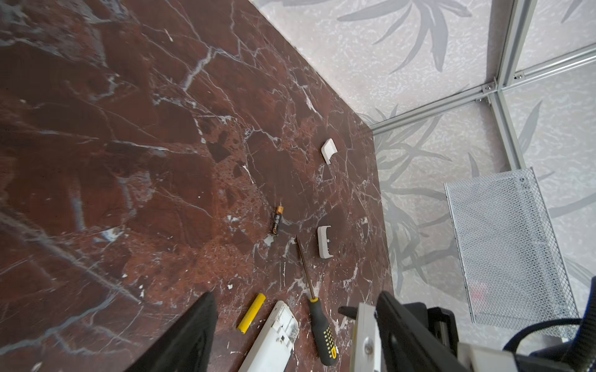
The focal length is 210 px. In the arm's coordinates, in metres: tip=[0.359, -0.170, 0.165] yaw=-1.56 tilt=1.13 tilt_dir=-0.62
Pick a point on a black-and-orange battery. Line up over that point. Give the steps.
Black-and-orange battery: at (280, 208)
Going straight down, the gripper lands at: (158, 288)
Offset right in the picture ≈ 0.143 m
Offset up in the picture ≈ 0.094 m
Picture right, in the arm's axes = (cos(yaw), sin(yaw)) = (cos(-1.56), sin(-1.56)) = (0.011, -1.000)
Picture up, in the arm's axes = (-sin(yaw), cos(yaw)) = (1.000, 0.011)
Move = offset right × picture right + offset up × picture up = 0.143 × (0.011, -1.000) + 0.094 × (1.000, 0.011) = (0.096, -0.142) m
New position = tip + move = (0.359, -0.170) + (0.096, -0.142) = (0.455, -0.312) m
Length of the move = √(0.096² + (-0.142)²) = 0.171 m
Lined up before moving (within 0.02 m)? 0.171 ≥ 0.02, so no
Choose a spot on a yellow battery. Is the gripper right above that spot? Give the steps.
Yellow battery: at (249, 316)
Going straight down, the gripper lands at: (158, 288)
Offset right in the picture ≈ 0.099 m
Offset up in the picture ≈ -0.034 m
Picture right, in the arm's axes = (cos(yaw), sin(yaw)) = (cos(-1.56), sin(-1.56)) = (0.011, -1.000)
Picture up, in the arm's axes = (-sin(yaw), cos(yaw)) = (1.000, 0.011)
Move = offset right × picture right + offset up × picture up = 0.099 × (0.011, -1.000) + (-0.034) × (1.000, 0.011) = (-0.033, -0.099) m
New position = tip + move = (0.359, -0.170) + (-0.033, -0.099) = (0.326, -0.269) m
Length of the move = √((-0.033)² + (-0.099)²) = 0.104 m
Lined up (within 0.02 m)? 0.104 ≥ 0.02, so no
